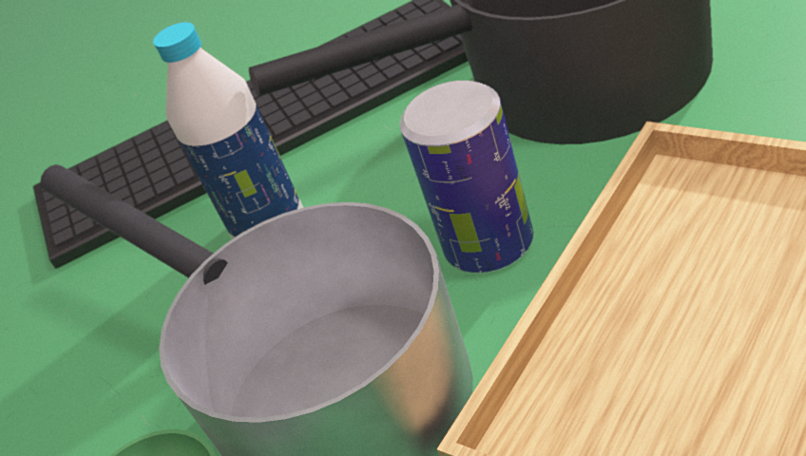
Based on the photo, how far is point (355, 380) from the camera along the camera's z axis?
61.6 cm

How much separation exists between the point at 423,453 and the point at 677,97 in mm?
352

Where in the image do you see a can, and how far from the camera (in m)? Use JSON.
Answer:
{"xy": [469, 175], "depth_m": 0.599}

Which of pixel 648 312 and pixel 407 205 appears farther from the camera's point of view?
pixel 407 205

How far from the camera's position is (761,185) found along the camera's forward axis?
2.116 feet

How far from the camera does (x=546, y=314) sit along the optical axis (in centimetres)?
59.7

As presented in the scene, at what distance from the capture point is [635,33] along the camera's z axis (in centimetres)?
67.2

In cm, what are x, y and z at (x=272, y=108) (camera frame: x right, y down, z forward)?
(-12.0, -10.9, 87.2)

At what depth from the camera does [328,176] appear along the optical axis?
0.80 metres

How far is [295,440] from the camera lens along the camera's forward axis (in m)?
0.50

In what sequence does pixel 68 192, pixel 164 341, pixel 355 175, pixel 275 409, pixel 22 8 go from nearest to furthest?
pixel 164 341 < pixel 275 409 < pixel 68 192 < pixel 355 175 < pixel 22 8

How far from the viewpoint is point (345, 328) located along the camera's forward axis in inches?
25.74

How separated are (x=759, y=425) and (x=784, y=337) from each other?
0.207ft

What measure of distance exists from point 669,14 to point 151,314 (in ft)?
1.45

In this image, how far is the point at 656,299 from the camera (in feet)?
1.96

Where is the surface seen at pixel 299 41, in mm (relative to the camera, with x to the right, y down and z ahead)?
(-107, -195, 991)

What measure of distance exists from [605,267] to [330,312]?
192mm

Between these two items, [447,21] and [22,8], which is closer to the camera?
[447,21]
